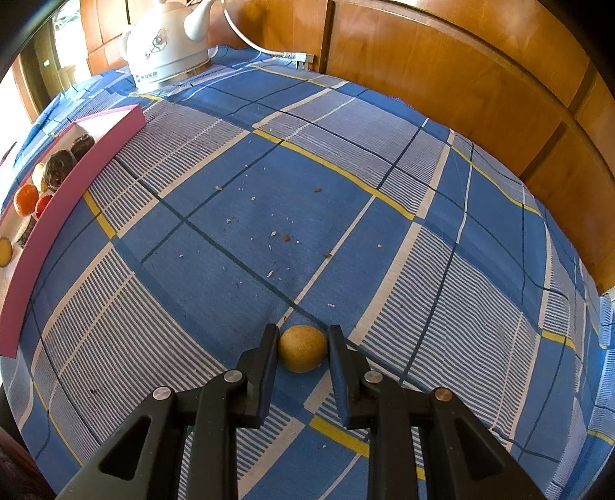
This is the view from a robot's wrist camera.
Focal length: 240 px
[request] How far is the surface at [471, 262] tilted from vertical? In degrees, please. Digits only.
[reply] 90
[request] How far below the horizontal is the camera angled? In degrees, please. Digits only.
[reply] 61
